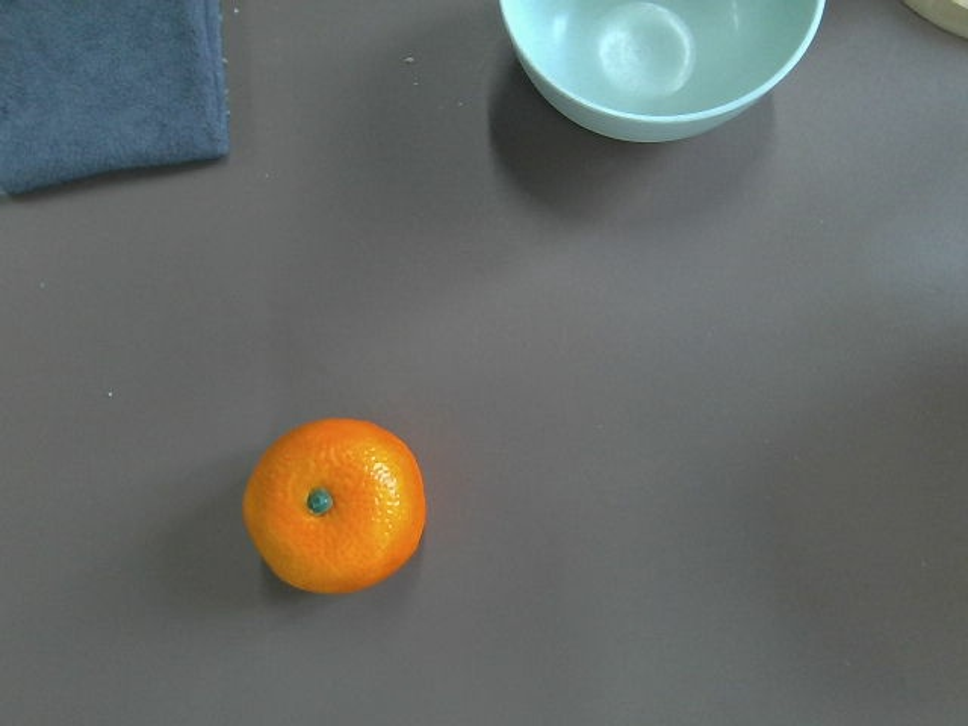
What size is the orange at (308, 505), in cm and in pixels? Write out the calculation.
True span ~ 7.0 cm
Endpoints: (244, 505), (424, 505)
Apparent span = 424 - 244 = 180 px
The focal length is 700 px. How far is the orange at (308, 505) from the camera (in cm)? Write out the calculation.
Depth = focal length * true span / apparent span = 700 * 7.0 / 180 = 27.2 cm
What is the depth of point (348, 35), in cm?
36.0
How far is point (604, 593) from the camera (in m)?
0.305
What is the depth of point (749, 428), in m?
0.313
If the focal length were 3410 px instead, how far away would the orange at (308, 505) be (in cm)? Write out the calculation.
Depth = focal length * true span / apparent span = 3410 * 7.0 / 180 = 132.6 cm
